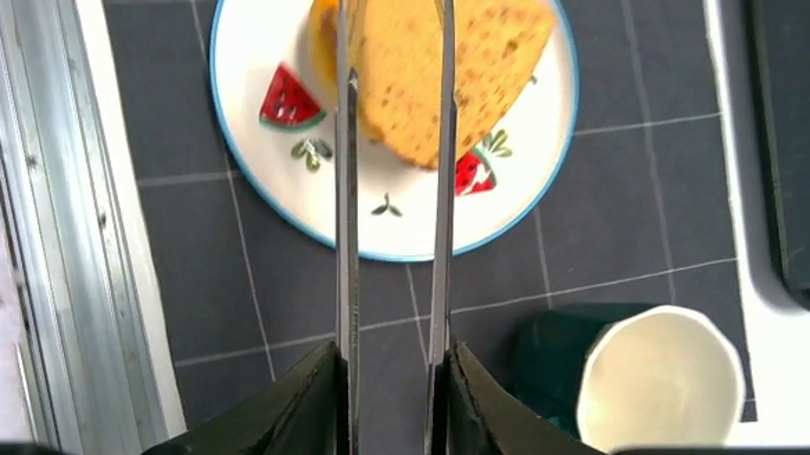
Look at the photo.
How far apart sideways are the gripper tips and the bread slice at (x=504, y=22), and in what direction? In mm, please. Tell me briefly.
Should be 48 mm to the right.
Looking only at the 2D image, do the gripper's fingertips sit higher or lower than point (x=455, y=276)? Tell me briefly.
The gripper's fingertips are lower in the 2D image.
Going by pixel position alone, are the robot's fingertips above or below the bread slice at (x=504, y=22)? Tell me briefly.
The robot's fingertips appear below the bread slice at (x=504, y=22) in the picture.
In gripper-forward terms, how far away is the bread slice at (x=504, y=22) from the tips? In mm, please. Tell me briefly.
192 mm forward.
